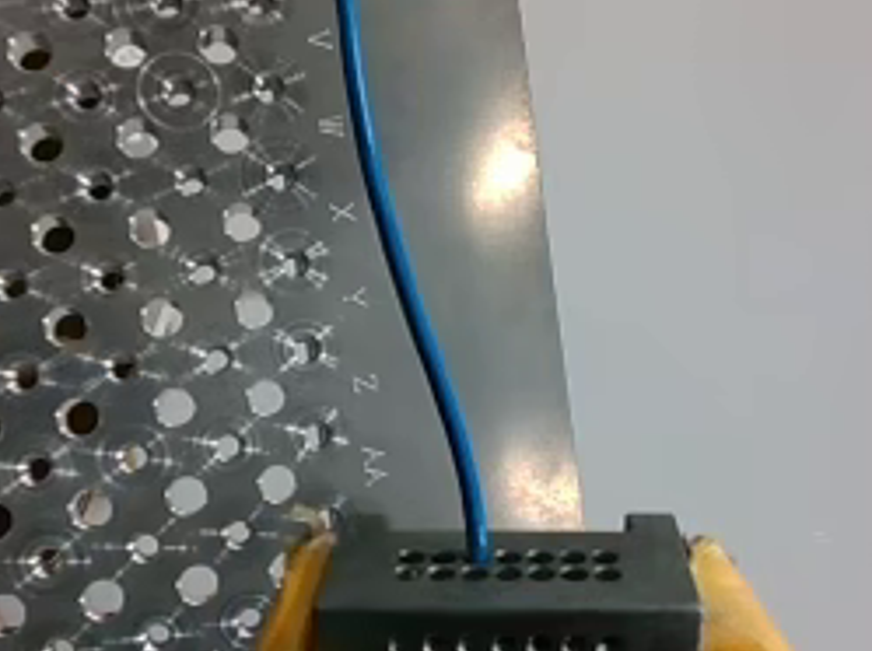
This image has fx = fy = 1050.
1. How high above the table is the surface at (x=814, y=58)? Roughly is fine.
Its height is 0 cm.
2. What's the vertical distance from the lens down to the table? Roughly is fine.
It's 25 cm up.
